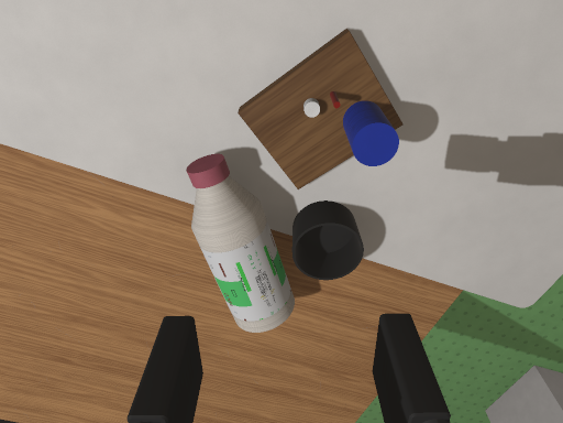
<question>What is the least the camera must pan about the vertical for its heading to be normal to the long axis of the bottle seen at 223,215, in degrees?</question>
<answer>75 deg</answer>
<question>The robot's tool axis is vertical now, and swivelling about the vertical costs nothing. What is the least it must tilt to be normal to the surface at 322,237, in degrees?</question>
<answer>0 deg</answer>
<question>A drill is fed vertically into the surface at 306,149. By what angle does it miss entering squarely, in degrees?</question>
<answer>0 deg</answer>
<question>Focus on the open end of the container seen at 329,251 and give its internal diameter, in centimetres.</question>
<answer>5.6cm</answer>
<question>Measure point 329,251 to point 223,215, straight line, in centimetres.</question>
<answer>12.3cm</answer>
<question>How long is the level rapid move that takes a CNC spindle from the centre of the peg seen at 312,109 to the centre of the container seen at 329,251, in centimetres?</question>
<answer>11.8cm</answer>
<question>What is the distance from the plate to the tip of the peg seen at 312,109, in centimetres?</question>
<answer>0.9cm</answer>
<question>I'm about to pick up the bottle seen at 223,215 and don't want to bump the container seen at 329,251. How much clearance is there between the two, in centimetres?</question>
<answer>1.2cm</answer>
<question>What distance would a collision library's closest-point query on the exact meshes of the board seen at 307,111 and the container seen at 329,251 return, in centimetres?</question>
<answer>2.4cm</answer>
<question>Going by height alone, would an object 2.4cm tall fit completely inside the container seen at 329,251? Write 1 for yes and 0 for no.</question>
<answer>1</answer>
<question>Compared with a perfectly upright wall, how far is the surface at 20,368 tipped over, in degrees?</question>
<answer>90 deg</answer>
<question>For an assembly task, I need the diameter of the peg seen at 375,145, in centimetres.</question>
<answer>3.0cm</answer>
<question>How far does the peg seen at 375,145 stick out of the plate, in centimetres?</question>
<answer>4.8cm</answer>
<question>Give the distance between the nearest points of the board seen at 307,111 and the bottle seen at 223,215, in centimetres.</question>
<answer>2.8cm</answer>
